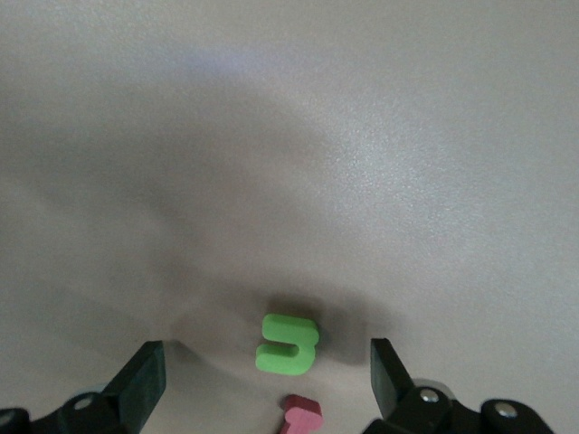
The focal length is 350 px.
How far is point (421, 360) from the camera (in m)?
0.157
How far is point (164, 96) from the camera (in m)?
0.133
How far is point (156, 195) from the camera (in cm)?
14.0
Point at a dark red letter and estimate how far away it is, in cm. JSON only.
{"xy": [302, 418], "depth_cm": 15.2}
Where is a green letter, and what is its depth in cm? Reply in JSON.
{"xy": [307, 347], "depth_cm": 14.7}
